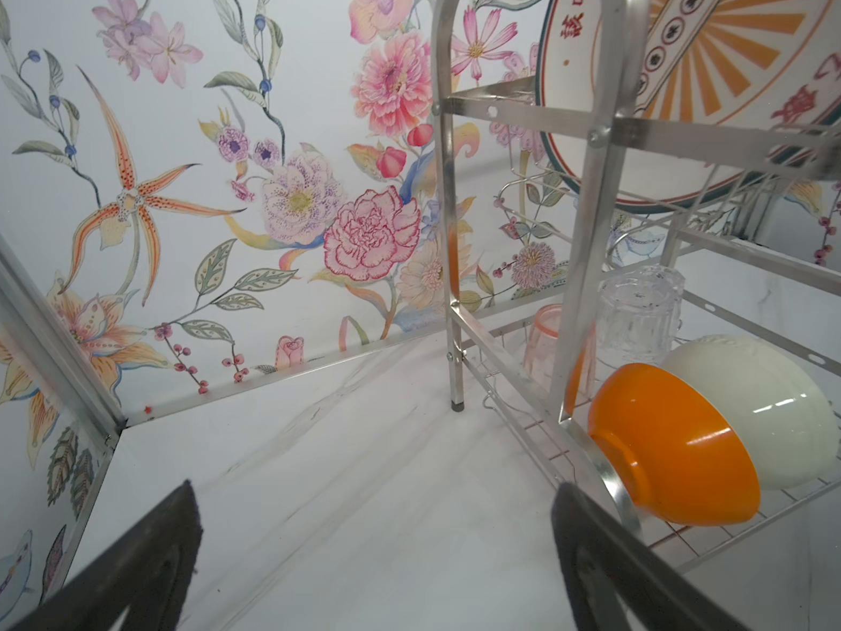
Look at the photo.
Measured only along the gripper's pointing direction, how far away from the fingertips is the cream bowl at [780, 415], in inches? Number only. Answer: 4.9
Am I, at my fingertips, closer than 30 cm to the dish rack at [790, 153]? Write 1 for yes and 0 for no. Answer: 1
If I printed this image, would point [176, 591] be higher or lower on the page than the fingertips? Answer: lower
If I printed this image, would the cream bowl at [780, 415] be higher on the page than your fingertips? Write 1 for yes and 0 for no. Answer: 1
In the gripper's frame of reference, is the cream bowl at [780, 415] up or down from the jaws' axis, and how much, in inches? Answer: down by 3.5
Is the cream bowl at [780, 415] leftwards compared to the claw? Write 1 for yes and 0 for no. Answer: 0
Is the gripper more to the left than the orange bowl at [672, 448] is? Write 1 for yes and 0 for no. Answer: 1
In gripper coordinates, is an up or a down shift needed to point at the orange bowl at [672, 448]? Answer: down
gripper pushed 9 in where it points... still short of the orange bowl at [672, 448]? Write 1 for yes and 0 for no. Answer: 0
